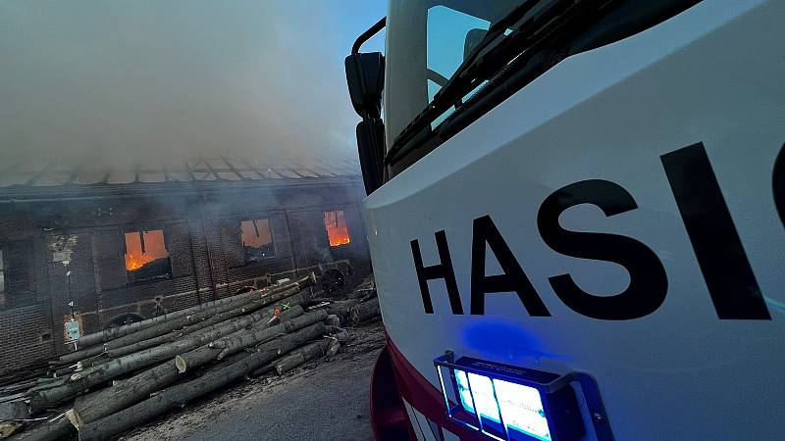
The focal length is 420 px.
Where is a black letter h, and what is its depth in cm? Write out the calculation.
Location: (437, 273)
Edges: (434, 234), (452, 313)
Size in pixels = sqrt((452 - 434)^2 + (313 - 234)^2) = 81 px
Physical size: about 22.6 cm
Distance = focal length * physical size / size in pixels = 420 * 22.6 / 81 = 117.2 cm
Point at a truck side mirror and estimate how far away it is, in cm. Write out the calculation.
Location: (369, 106)
Edges: (365, 31), (371, 192)
Size in pixels = sqrt((371 - 365)^2 + (192 - 31)^2) = 161 px
Physical size: about 80.6 cm
Distance = focal length * physical size / size in pixels = 420 * 80.6 / 161 = 210.3 cm
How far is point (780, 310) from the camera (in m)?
0.719
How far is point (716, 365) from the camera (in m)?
0.767
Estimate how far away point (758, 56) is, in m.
0.719
